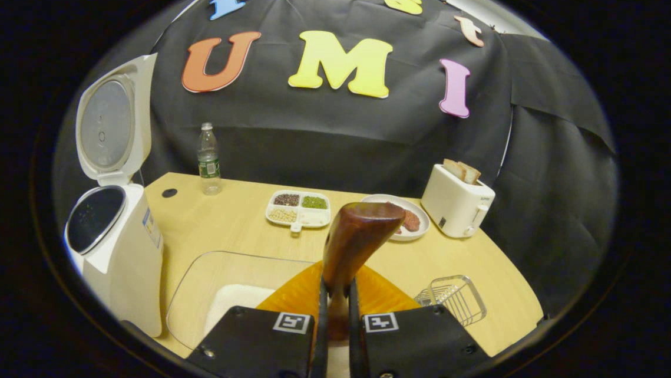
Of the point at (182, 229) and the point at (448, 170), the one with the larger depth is the point at (448, 170).
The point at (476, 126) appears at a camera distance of 65.2 centimeters.
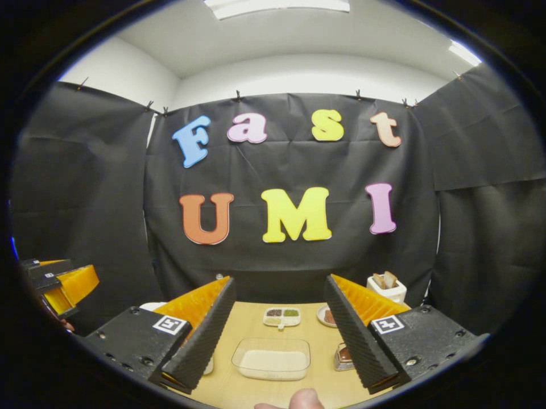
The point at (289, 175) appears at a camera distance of 96.9 centimeters.
